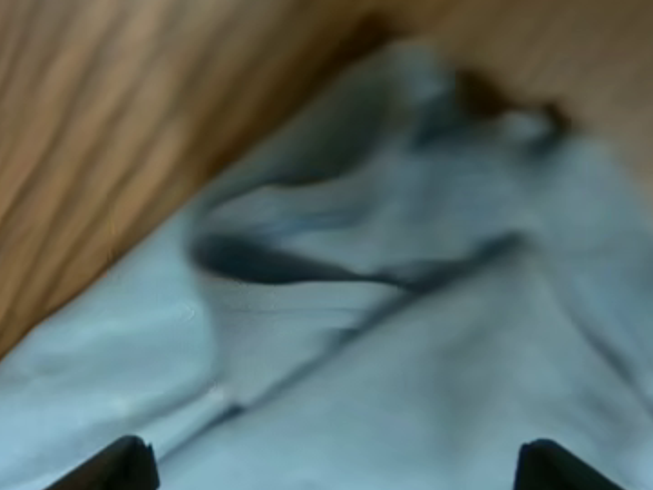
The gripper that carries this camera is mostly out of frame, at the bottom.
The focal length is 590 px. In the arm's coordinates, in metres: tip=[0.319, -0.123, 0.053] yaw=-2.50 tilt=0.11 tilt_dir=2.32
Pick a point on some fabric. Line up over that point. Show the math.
Fabric: pixel (405, 307)
Where the gripper would land: (332, 267)
Gap right in the image ≈ 0.019 m
Gap up in the image ≈ -0.011 m
Image right, in the arm's axes = (cos(yaw), sin(yaw)) = (cos(-2.50), sin(-2.50)) = (-0.801, -0.598)
Image up, in the arm's axes = (-sin(yaw), cos(yaw)) = (0.598, -0.801)
Move = gap right × image right + gap up × image up = 0.019 × (-0.801, -0.598) + (-0.011) × (0.598, -0.801) = (-0.022, -0.003) m
Goal = tip + move = (0.319, -0.123) + (-0.022, -0.003) = (0.297, -0.126) m
Distance to move = √((-0.022)² + (-0.003)²) = 0.022 m
Lined up already (within 0.02 m)? 0.022 ≥ 0.02, so no
